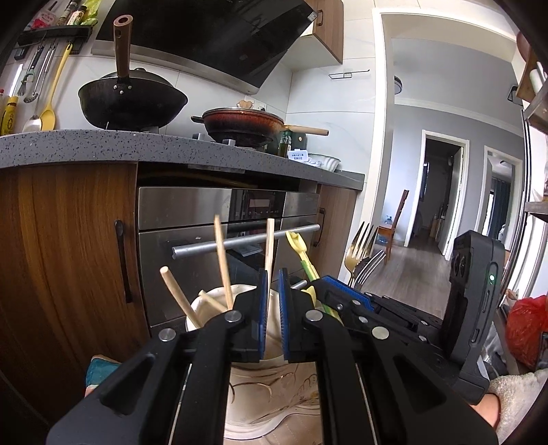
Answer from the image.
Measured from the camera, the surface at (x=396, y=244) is 314.1 cm away.
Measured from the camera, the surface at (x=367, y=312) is 13.6 cm away.
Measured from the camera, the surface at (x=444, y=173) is 334.9 cm away.
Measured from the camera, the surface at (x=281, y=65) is 113.9 cm away.
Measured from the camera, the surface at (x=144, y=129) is 47.7 cm away.
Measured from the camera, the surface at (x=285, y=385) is 10.9 cm away.
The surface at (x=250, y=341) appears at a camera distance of 7.0 cm.
